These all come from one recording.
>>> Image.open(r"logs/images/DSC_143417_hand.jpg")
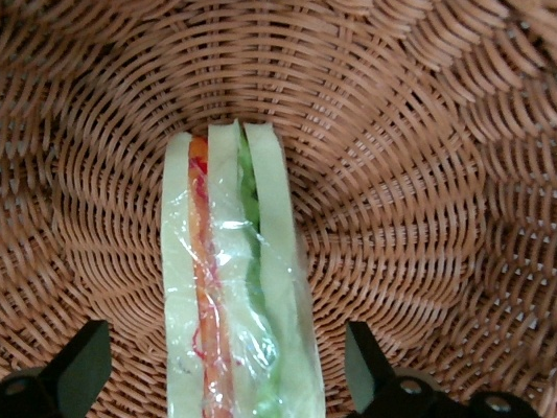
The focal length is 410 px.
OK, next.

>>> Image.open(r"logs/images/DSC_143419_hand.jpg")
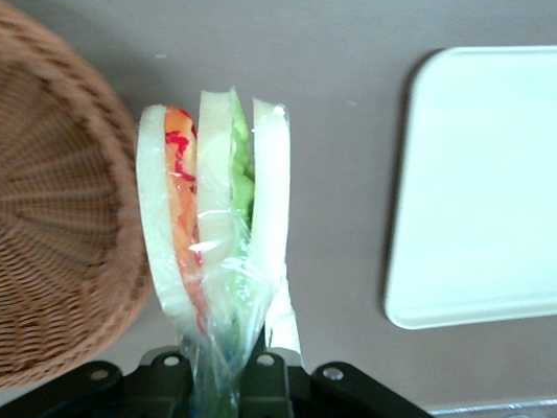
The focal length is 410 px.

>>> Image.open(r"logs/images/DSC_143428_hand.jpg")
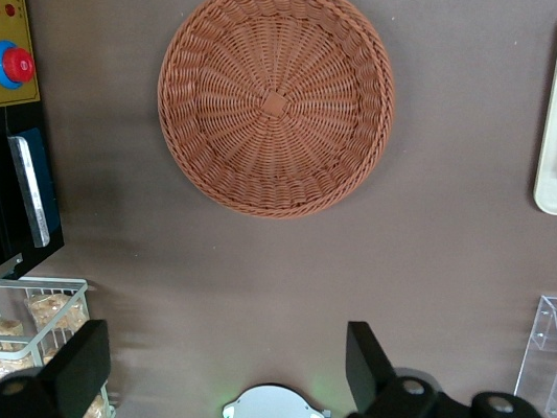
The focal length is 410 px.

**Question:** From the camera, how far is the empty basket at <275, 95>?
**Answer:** Approx. 20.8in

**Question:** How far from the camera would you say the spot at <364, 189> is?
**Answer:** Approx. 23.1in

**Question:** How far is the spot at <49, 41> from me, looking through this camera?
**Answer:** Approx. 21.4in

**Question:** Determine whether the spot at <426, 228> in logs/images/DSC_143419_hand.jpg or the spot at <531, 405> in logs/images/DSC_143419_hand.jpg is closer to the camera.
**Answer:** The spot at <426, 228> in logs/images/DSC_143419_hand.jpg

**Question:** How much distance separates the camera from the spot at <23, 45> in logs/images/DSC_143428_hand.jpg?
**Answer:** Approx. 20.1in

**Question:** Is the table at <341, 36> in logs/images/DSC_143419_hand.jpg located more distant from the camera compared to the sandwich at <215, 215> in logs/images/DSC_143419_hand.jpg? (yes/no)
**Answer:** Yes

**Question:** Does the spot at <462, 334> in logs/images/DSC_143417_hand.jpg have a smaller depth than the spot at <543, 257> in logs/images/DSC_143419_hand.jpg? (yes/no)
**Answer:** Yes

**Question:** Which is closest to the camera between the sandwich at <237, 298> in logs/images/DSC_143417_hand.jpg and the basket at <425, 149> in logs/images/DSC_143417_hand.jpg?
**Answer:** The sandwich

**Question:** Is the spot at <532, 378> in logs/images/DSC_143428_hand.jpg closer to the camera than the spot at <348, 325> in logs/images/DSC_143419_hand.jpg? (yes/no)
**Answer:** No

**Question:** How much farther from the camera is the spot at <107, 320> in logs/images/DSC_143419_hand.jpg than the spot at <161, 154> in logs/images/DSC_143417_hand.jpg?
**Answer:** 4.7in

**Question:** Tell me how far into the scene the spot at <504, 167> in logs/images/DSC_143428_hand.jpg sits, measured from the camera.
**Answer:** Approx. 21.9in

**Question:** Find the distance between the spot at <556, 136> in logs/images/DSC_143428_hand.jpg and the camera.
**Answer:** Approx. 20.8in

